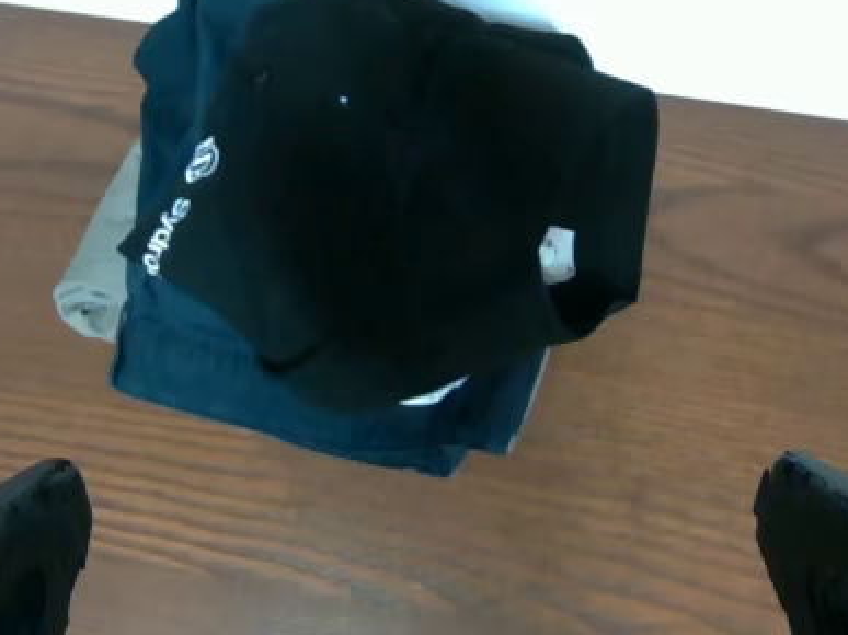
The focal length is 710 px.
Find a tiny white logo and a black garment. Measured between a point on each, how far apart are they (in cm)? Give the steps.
Tiny white logo: pixel (204, 156), depth ≈ 33.6 cm
Black garment: pixel (424, 134), depth ≈ 35.0 cm
Difference across the image ≈ 10.4 cm
Depth difference = 35.0 - 33.6 = 1.4 cm
Distance = sqrt(difference across the image^2 + depth difference^2) = sqrt(10.4^2 + 1.4^2) = 10.5 cm
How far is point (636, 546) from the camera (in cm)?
40.4
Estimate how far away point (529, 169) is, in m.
0.340
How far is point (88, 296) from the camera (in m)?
0.399
